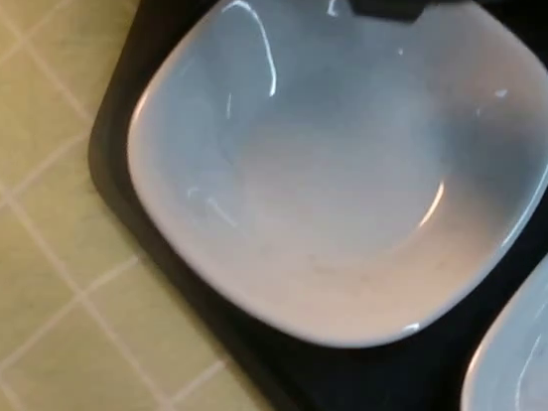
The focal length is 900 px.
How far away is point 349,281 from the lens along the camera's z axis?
29.7 cm

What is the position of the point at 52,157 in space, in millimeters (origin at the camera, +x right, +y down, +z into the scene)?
(-80, -17, 332)

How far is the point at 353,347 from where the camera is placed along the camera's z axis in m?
0.297

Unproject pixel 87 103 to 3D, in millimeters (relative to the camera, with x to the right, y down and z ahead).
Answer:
(-68, -37, 338)

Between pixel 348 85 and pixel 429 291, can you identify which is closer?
pixel 429 291

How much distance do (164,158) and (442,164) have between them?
0.095 meters

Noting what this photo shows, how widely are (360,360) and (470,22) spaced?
0.389 ft

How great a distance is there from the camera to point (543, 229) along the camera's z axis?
0.302 m

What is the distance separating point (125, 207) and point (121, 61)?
5.7 centimetres

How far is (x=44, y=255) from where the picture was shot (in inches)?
12.62

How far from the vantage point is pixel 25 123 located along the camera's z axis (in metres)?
0.338

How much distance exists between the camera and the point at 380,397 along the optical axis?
0.291 m

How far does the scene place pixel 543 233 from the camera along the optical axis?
302 millimetres

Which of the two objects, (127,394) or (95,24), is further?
(95,24)

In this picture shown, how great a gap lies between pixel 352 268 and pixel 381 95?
0.065 m

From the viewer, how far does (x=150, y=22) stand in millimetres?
334

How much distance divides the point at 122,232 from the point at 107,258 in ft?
0.034

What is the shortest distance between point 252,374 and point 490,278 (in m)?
0.086

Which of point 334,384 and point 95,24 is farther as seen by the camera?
point 95,24

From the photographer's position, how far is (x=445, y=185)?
0.307 m

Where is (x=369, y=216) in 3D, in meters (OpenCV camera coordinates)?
(0.033, 0.004, 0.308)
